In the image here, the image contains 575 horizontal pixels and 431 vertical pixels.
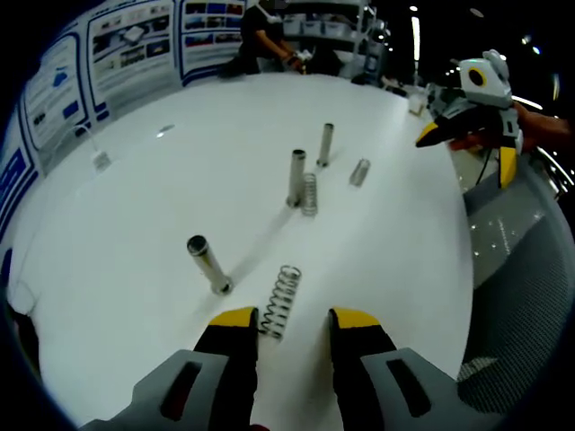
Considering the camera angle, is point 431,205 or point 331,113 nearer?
point 431,205

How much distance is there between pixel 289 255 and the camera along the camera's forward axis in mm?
153

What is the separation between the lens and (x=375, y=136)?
13.45 inches

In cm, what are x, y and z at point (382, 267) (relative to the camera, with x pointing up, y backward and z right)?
(-4.1, -14.9, 8.0)

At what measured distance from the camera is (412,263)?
0.152 m

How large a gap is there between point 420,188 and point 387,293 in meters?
0.189

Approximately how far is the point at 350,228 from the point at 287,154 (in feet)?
0.462

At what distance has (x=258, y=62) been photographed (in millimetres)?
1026

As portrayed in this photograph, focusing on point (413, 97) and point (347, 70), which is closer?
point (413, 97)

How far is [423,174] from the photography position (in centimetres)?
26.5

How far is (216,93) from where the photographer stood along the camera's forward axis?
0.552 m

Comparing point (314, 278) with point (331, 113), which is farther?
point (331, 113)

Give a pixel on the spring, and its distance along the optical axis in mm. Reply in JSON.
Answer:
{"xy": [280, 300], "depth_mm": 128}

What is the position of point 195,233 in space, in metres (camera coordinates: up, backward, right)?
(-0.012, -0.160, -0.087)

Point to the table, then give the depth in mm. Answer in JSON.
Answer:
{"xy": [135, 180], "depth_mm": 207}

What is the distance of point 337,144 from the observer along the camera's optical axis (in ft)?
0.964

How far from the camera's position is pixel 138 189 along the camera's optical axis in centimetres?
19.3

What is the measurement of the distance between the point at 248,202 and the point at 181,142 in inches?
8.32

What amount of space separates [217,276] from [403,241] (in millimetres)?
171
